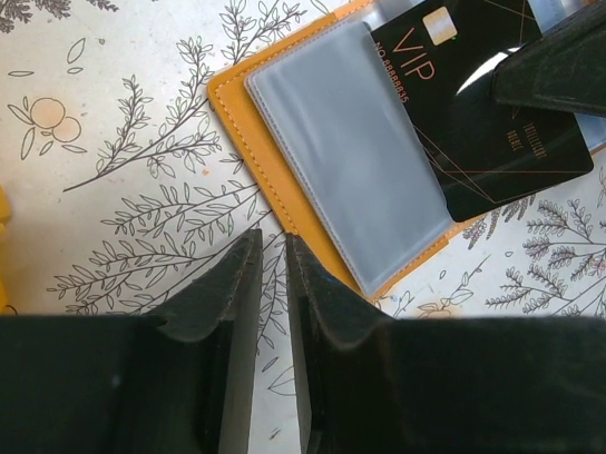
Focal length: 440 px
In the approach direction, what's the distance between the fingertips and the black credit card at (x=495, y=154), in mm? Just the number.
35
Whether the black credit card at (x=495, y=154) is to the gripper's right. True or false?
true
